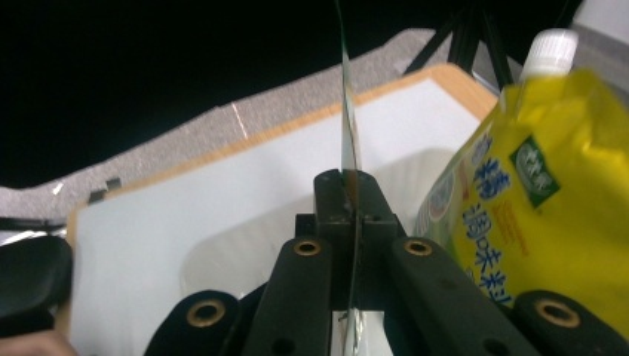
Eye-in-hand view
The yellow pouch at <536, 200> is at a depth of 0.15 m.
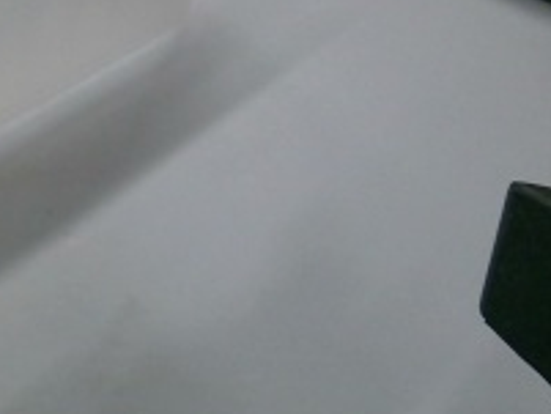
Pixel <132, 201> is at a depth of 0.16 m.
